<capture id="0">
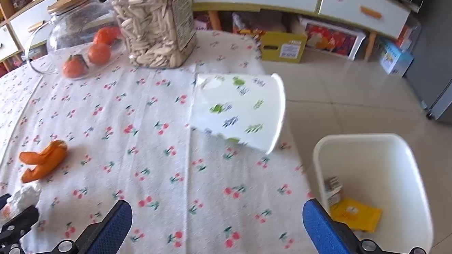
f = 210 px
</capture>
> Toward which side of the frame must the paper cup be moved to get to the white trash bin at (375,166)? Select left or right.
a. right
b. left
a
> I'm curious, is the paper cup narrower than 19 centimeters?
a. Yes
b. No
a
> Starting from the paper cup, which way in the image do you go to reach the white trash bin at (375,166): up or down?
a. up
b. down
b
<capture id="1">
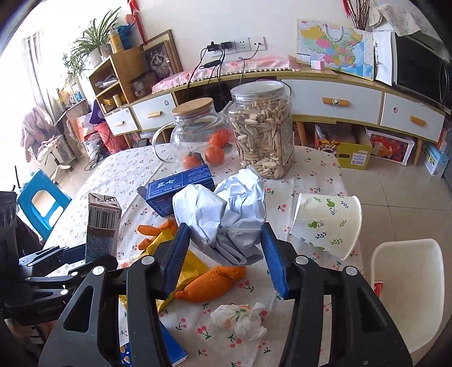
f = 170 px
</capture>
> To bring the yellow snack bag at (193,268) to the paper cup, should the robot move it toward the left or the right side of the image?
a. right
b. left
a
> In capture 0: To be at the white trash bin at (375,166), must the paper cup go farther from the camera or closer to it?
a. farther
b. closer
a
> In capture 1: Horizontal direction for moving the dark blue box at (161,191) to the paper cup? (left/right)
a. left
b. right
b
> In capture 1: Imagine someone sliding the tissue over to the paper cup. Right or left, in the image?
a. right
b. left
a
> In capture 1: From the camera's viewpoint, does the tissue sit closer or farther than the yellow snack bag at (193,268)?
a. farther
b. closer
b
